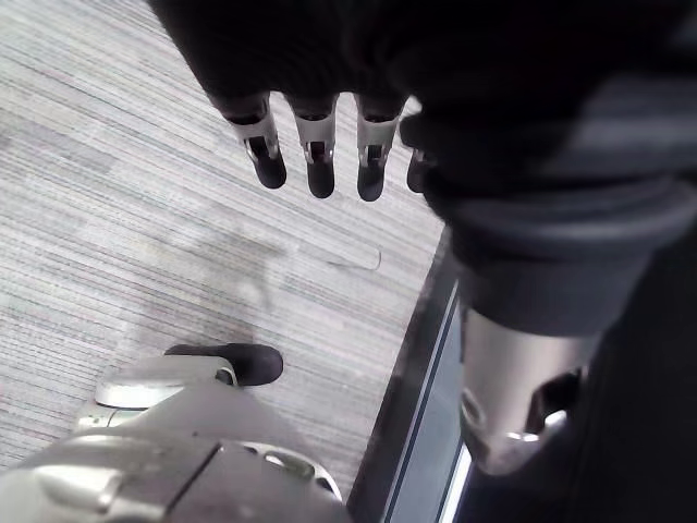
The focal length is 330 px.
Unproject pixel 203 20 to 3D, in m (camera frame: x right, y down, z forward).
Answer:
(-0.033, -0.052, 0.069)

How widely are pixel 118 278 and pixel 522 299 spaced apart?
63.5 centimetres

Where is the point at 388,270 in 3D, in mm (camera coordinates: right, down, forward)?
(59, 0, 667)

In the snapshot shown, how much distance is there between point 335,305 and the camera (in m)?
0.63

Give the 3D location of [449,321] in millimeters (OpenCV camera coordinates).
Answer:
(148, 84, 545)

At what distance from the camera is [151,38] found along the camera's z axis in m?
0.58

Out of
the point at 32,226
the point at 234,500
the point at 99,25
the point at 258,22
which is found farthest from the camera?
the point at 99,25

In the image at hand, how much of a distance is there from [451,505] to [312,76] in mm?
599

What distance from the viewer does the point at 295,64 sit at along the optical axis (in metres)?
0.08

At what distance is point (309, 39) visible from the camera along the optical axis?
0.234 ft

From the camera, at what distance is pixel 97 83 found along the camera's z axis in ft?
1.81

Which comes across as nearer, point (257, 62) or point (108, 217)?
point (257, 62)

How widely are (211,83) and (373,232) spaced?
0.58 metres

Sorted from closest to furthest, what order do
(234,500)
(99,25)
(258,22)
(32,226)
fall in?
(258,22)
(234,500)
(32,226)
(99,25)

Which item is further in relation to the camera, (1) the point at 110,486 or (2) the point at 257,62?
(1) the point at 110,486

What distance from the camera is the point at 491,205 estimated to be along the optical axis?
62mm

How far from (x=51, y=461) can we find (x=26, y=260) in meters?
0.53

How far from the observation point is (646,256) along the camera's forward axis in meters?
0.06

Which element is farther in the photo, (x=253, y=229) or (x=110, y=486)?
(x=253, y=229)

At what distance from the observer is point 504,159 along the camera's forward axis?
2.19 inches

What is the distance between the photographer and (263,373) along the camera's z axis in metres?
0.56

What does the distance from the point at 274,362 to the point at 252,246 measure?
0.21 meters

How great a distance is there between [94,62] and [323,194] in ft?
2.08
